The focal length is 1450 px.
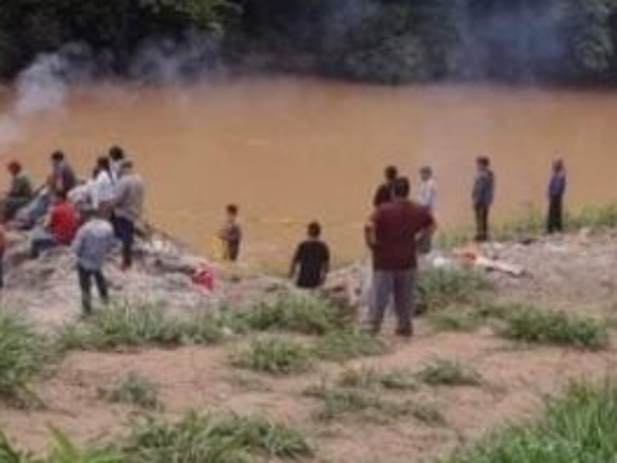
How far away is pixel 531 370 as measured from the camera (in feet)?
34.6

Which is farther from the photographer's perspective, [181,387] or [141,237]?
[141,237]

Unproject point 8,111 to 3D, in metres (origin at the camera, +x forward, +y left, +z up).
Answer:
(31.40, 6.41, 2.59)

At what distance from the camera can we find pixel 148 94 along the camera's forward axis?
117ft

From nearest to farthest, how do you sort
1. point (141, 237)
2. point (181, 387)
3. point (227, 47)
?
point (181, 387)
point (141, 237)
point (227, 47)

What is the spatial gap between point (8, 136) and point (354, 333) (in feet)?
58.4

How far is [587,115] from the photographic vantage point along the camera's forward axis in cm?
3850

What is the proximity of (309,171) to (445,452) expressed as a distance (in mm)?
19122

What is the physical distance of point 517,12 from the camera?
144 ft

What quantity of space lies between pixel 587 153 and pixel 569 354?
21373 millimetres

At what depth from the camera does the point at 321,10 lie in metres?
41.7

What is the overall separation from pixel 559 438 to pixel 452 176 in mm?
21476

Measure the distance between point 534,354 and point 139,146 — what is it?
17.5 metres

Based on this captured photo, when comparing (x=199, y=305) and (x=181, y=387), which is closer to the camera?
(x=181, y=387)

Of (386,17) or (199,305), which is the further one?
(386,17)

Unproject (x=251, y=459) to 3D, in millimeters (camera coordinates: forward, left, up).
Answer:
(7284, 276, -1115)

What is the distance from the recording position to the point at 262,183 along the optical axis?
25.2 m

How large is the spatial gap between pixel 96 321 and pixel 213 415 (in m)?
2.99

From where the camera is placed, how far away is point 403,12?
41.5 meters

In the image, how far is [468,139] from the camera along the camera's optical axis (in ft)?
107

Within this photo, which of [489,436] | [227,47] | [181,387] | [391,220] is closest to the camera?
[489,436]

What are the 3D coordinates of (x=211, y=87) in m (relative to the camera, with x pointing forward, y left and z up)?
(37.56, 2.50, 3.72)

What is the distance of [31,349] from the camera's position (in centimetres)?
862
